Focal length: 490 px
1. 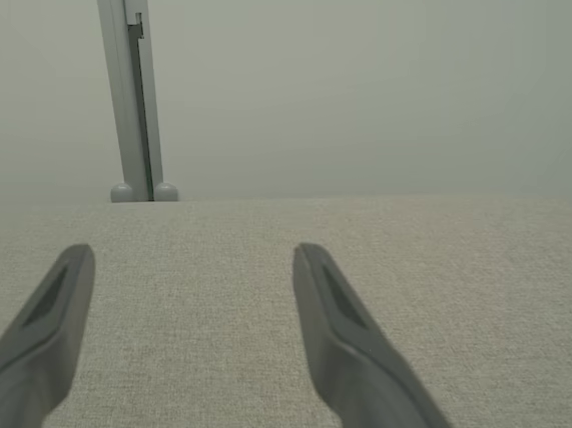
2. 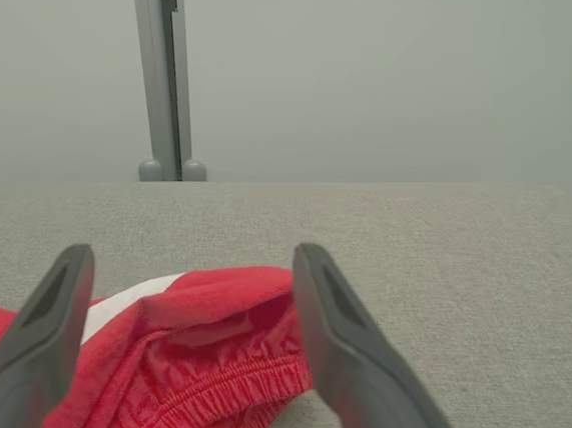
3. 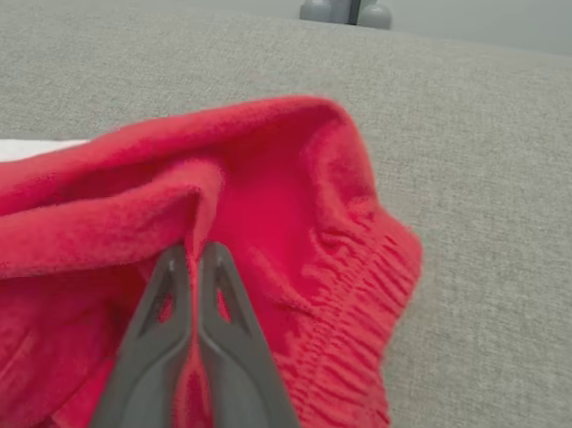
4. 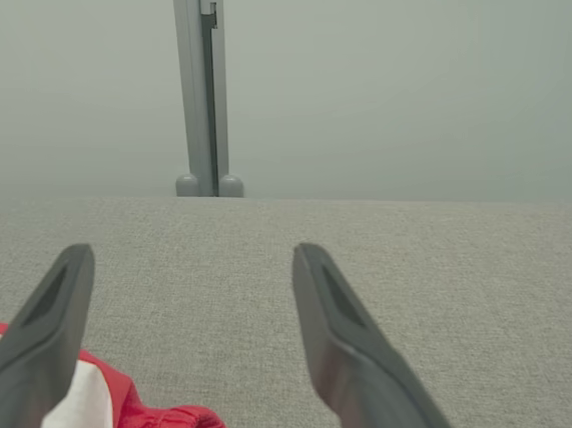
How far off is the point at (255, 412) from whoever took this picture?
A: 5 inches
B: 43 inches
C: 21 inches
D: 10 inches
D
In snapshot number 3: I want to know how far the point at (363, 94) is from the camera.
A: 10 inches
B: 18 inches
A
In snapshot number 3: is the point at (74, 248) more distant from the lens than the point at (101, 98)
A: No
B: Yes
A
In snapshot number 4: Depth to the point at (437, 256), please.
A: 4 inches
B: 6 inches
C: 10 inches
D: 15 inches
D
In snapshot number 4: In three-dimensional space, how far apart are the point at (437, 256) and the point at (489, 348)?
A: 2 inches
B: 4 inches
B
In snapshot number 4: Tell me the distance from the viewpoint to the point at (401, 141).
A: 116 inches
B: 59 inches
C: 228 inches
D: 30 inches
D
